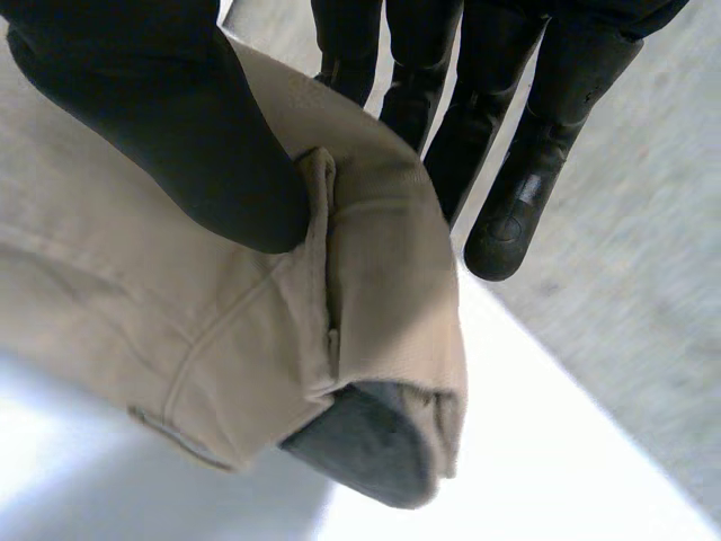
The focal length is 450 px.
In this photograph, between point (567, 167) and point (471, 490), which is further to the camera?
point (567, 167)

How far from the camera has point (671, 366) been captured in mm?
589

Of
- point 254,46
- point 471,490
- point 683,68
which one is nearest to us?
point 471,490

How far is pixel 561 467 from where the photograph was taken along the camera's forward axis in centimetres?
46.1

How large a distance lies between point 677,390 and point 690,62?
0.42 metres

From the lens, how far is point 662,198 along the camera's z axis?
566 mm

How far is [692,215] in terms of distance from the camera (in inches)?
21.77

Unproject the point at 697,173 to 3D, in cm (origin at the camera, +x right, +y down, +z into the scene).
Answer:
(42.2, -11.6, 54.4)

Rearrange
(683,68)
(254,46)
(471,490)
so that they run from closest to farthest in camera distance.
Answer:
(471,490), (683,68), (254,46)

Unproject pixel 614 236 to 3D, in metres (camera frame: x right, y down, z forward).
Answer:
(0.351, -0.042, 0.600)

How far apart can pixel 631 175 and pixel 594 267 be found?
13.1cm

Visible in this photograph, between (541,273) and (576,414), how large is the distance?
20.0cm

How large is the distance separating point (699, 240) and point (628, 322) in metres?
0.14

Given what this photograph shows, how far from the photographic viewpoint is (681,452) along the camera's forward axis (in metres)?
0.60

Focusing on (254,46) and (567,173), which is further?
(254,46)

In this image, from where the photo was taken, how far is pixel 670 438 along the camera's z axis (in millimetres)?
603

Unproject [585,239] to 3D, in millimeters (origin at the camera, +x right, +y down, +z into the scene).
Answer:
(321, -38, 619)

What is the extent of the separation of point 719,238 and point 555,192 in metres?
0.20

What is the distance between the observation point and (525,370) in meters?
0.58

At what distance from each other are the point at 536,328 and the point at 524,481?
31.0 centimetres

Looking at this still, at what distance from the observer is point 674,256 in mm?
569

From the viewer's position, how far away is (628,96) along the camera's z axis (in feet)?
1.86

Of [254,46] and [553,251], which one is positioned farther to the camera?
[254,46]
